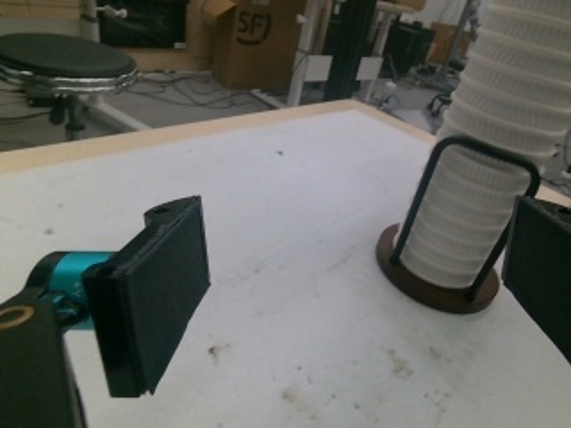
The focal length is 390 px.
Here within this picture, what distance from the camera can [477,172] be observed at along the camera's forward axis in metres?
0.245

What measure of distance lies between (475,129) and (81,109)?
1.075 meters

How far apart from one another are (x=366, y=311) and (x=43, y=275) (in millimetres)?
234

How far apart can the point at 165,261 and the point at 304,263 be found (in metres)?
0.236

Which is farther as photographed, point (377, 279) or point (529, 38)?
point (377, 279)

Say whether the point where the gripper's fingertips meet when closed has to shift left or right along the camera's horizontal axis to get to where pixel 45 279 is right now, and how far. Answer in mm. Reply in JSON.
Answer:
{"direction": "left", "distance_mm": 65}

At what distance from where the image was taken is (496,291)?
0.304 metres

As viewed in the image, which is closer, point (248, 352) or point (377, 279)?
point (248, 352)

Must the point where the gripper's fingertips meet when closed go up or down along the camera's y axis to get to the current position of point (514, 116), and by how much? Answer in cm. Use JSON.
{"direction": "up", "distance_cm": 6.7}

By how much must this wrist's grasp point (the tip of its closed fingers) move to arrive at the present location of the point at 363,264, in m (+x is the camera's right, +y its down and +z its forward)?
(0.045, 0.035, 0.209)

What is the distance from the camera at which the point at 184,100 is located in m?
2.275

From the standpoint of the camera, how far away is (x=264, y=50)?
2.524 m

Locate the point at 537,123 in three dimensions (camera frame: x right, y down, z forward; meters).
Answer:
(0.153, -0.055, 0.221)

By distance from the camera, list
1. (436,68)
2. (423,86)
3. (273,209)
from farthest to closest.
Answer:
(436,68), (423,86), (273,209)

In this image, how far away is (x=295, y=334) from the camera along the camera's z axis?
251mm

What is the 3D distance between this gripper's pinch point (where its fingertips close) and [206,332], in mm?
160

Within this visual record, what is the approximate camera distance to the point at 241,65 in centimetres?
252.9

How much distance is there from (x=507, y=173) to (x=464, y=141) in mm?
35

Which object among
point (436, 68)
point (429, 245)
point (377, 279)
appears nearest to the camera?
point (429, 245)

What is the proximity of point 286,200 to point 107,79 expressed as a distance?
2.556 ft

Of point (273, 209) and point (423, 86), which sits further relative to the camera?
point (423, 86)

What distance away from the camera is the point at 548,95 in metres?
0.211

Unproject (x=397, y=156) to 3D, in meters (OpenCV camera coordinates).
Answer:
(0.159, -0.082, 0.539)

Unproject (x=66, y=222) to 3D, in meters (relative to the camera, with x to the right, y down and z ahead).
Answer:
(-0.162, 0.006, 0.305)

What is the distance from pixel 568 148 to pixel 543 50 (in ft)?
10.917

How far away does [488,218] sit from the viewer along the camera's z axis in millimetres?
257

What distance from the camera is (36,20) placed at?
1.714 metres
